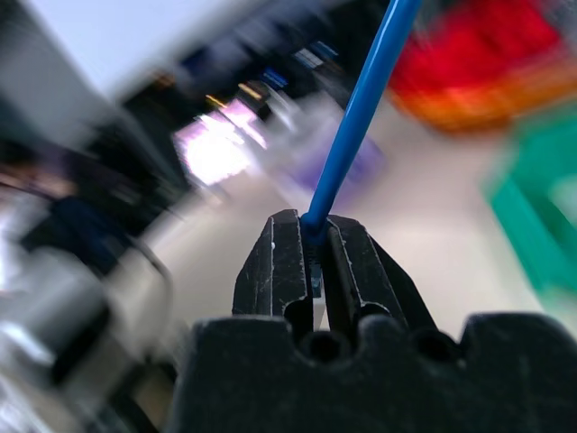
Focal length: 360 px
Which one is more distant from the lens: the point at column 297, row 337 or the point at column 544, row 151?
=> point at column 544, row 151
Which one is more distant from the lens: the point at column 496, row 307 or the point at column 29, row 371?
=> point at column 496, row 307
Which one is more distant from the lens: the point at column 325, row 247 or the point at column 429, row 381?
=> point at column 325, row 247
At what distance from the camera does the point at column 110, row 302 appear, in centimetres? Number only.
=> 15.8
